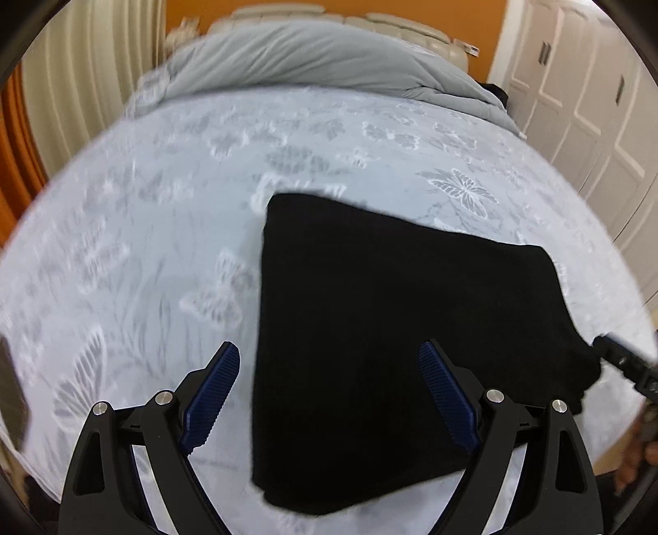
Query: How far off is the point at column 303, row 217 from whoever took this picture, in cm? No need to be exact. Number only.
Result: 20
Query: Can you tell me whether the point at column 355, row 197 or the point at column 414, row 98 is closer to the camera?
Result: point at column 355, row 197
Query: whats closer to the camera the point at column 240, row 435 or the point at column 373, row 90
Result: point at column 240, row 435
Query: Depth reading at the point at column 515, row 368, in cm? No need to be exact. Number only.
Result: 14
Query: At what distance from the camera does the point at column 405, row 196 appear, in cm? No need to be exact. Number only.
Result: 32
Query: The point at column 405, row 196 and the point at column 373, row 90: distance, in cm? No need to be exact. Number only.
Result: 70
